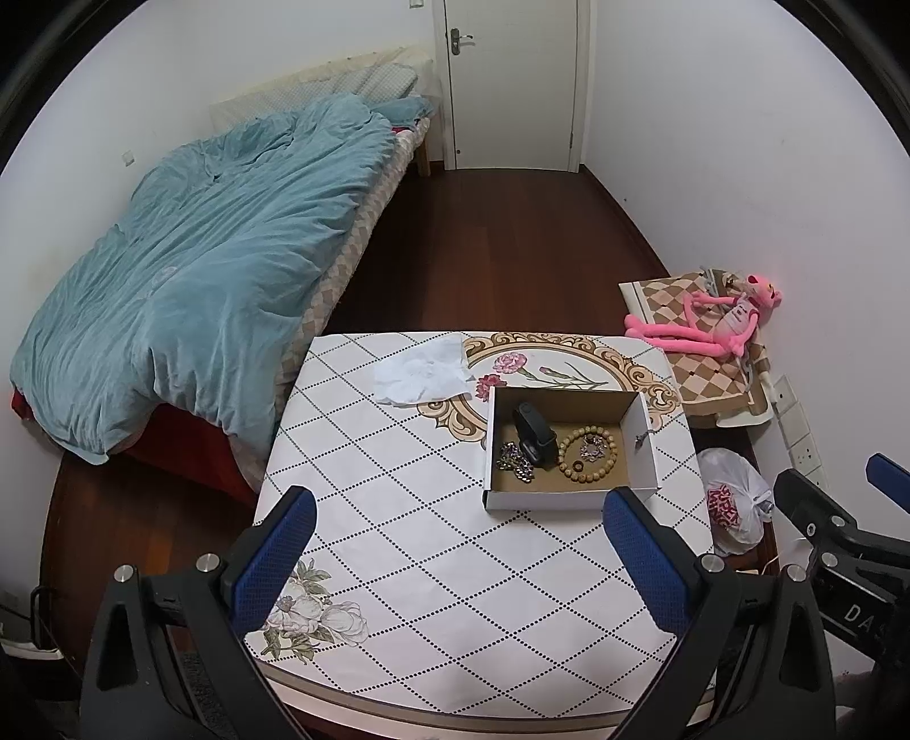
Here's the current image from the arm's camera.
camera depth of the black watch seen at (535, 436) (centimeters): 36.6
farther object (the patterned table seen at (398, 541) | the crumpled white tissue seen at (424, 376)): crumpled white tissue
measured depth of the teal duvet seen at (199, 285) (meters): 0.388
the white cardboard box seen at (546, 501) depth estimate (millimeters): 327
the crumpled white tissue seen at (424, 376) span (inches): 5.2
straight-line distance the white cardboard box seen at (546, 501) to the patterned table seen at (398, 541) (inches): 6.4
